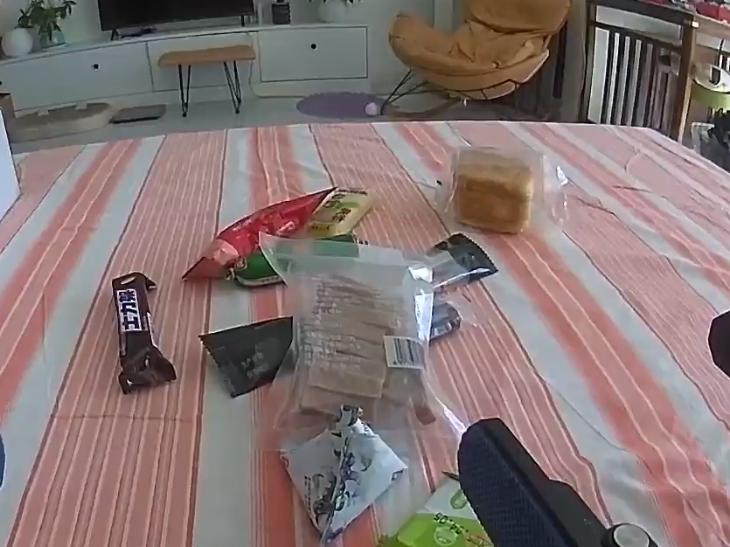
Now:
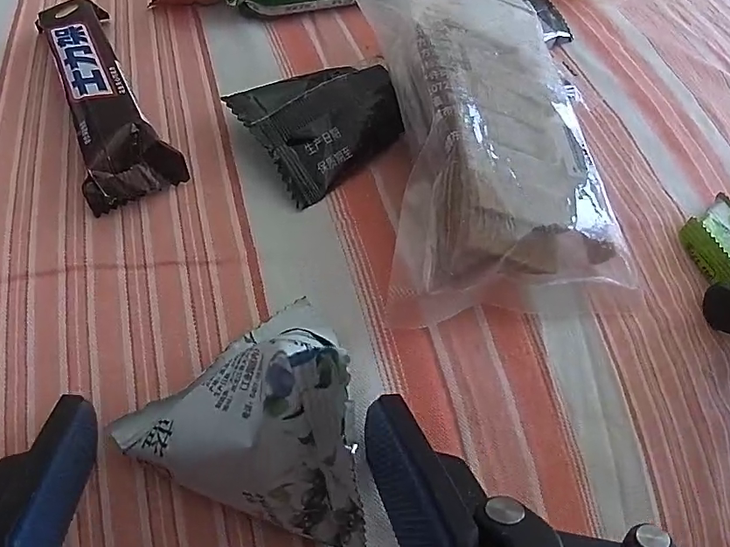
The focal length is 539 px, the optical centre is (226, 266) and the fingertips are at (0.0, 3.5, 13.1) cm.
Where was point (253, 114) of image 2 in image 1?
[215, 345]
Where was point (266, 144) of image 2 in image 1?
[218, 362]
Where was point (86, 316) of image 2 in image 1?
[108, 437]
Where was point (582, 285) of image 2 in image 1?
[410, 435]
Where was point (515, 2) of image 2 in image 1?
[407, 260]
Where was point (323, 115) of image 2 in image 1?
[255, 346]
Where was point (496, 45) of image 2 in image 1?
[360, 294]
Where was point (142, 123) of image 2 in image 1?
[153, 348]
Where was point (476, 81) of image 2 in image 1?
[331, 318]
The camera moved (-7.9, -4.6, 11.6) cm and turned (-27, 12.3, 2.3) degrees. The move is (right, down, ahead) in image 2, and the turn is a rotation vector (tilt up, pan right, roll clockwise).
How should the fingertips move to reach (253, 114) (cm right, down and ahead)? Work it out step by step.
Same point in image 1: (215, 345)
Lens distortion: small
Corrected for the turn = (215, 345) rotated by (27, -12.3, -2.3) degrees = (89, 84)
Disparity in x = 89 - 253 = -164 px
Pixels from centre = 89 - 226 = -137 px
Depth = (focal length * move right - pixels from centre * move ahead) / disparity = (539 * (-7.9) - (-137) * 11.6) / (-164) = (-4258.1 - (-1589.2)) / (-164) = -2668.9 / (-164) = 16.3 cm
Right of the camera = (x - centre x) * depth / focal length = (253 - 226) * 16.3 / 539 = 0.8 cm
Down from the camera = (y - centre y) * depth / focal length = (114 - 266) * 16.3 / 539 = -4.6 cm
From the fingertips = (right, down, depth) - fingertips = (0.8, -4.6, 16.3) - (0.0, 3.5, 13.1) = (0.8, -8.1, 3.2) cm
Would closing now pinch that exact spot? no
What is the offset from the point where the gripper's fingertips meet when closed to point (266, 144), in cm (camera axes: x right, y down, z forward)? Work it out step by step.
Same point in image 1: (218, 362)
Lens distortion: small
Corrected for the turn = (218, 362) rotated by (27, -12.3, -2.3) degrees = (95, 103)
Disparity in x = 95 - 266 = -171 px
Pixels from centre = 95 - 226 = -131 px
Depth = (focal length * move right - pixels from centre * move ahead) / disparity = (539 * (-7.9) - (-131) * 11.6) / (-171) = (-4258.1 - (-1519.6)) / (-171) = -2738.5 / (-171) = 16.0 cm
Right of the camera = (x - centre x) * depth / focal length = (266 - 226) * 16.0 / 539 = 1.2 cm
Down from the camera = (y - centre y) * depth / focal length = (144 - 266) * 16.0 / 539 = -3.6 cm
From the fingertips = (right, down, depth) - fingertips = (1.2, -3.6, 16.0) - (0.0, 3.5, 13.1) = (1.2, -7.1, 2.9) cm
Would closing now pinch that exact spot? no
